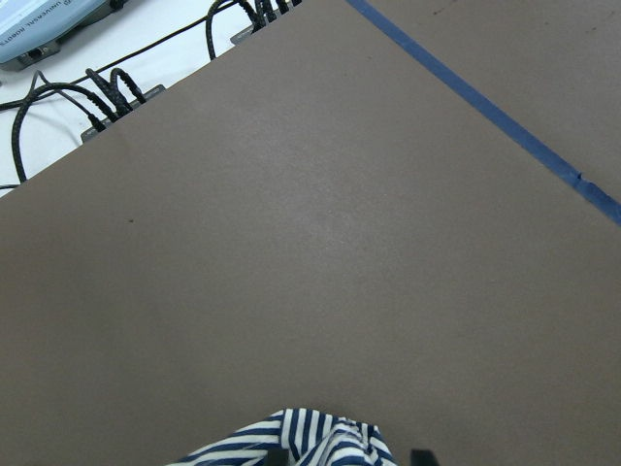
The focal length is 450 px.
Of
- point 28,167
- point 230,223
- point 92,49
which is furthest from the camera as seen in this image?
point 92,49

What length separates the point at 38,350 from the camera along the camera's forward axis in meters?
0.25

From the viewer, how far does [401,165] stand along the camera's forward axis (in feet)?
0.88

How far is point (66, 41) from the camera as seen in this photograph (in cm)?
52.4

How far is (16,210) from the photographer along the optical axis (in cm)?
29.8

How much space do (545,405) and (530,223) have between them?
92 mm

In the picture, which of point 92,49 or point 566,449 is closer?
point 566,449

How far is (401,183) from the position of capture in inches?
10.36

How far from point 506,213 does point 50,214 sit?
28.0cm

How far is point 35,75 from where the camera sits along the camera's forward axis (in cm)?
50.7

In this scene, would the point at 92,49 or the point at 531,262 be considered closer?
the point at 531,262

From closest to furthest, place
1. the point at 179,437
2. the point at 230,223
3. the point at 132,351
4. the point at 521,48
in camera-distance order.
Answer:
1. the point at 179,437
2. the point at 132,351
3. the point at 230,223
4. the point at 521,48

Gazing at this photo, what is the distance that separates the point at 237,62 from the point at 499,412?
275 mm

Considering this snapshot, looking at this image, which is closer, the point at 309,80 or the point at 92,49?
the point at 309,80

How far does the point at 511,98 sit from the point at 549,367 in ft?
0.53

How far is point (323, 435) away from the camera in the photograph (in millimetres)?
198

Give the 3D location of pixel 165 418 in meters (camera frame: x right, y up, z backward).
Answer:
(-0.074, -0.094, -0.226)

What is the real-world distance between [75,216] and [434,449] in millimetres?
250

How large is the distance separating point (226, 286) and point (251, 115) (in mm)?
121

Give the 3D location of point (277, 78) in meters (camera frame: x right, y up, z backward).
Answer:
(-0.024, 0.107, -0.312)

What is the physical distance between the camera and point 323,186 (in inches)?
10.64

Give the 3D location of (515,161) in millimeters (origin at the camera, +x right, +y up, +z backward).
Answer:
(117, 40, -258)

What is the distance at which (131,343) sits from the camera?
24.6 centimetres
